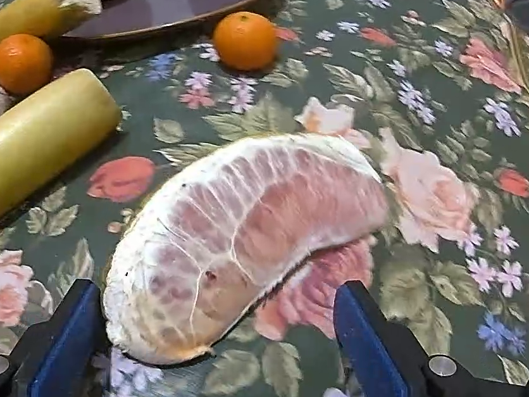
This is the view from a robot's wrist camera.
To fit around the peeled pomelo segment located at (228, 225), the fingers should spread 0.05 meters.
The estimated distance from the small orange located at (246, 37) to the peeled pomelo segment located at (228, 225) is 0.11 meters.
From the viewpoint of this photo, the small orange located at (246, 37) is 0.18 meters away.
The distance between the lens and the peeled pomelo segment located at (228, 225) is 0.12 meters.
